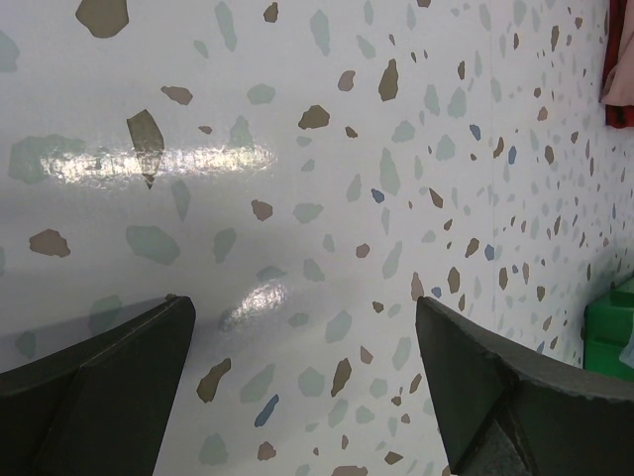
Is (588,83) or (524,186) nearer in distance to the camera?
(524,186)

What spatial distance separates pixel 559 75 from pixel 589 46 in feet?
0.270

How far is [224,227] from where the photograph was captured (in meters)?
0.160

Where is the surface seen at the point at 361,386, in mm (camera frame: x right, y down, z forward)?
(21, 82, 218)

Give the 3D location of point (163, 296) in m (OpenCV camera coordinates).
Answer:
(-0.061, 0.021, 0.146)

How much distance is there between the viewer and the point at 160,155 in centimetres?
14.2

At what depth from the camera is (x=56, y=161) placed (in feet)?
0.401

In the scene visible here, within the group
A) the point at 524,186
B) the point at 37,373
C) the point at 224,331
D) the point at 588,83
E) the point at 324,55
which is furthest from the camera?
the point at 588,83

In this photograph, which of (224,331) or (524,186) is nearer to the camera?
(224,331)

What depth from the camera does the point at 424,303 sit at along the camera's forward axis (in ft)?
0.455

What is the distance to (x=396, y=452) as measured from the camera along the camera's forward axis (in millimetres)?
243

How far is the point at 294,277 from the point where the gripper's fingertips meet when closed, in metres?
0.036

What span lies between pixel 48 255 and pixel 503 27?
320 millimetres

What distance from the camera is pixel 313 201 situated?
187mm

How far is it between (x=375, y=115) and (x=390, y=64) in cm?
3.1

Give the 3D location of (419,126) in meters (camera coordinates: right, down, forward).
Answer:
(0.058, -0.069, 0.232)

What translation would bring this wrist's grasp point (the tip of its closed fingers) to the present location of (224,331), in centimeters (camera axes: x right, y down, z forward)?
(-3.4, 1.4, 1.5)

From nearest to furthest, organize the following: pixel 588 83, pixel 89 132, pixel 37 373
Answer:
pixel 37 373
pixel 89 132
pixel 588 83

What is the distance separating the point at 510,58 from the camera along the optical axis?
0.964 feet

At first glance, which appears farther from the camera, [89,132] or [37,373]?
[89,132]

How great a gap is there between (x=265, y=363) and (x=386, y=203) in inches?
4.25

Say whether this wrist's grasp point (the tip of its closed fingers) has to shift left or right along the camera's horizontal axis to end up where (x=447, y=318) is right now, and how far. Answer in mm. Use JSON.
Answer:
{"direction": "right", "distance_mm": 46}

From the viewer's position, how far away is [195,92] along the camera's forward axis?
14.8 centimetres

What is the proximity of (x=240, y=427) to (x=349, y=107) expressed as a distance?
161 mm

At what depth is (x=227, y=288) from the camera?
0.162 metres

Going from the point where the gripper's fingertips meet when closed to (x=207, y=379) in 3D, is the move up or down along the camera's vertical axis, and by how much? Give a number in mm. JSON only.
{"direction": "down", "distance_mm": 33}

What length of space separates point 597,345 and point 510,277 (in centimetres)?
20.9
